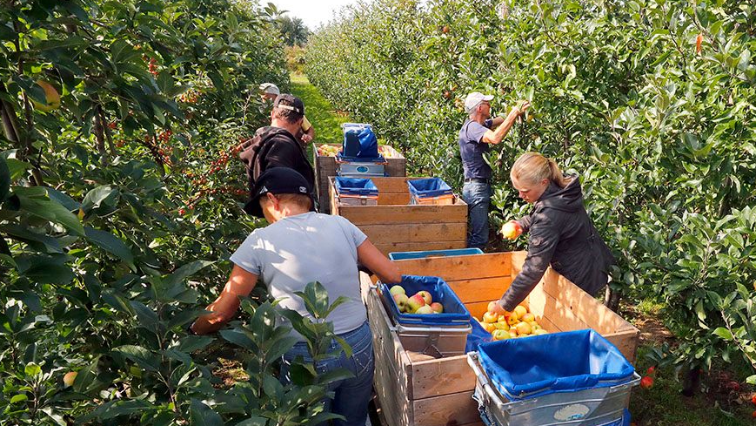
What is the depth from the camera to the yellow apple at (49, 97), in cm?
169.1
